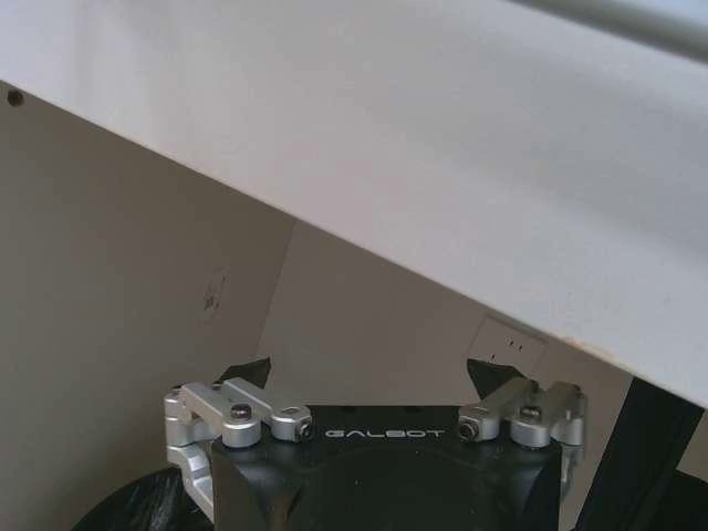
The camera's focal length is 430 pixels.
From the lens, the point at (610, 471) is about 31 centimetres away.
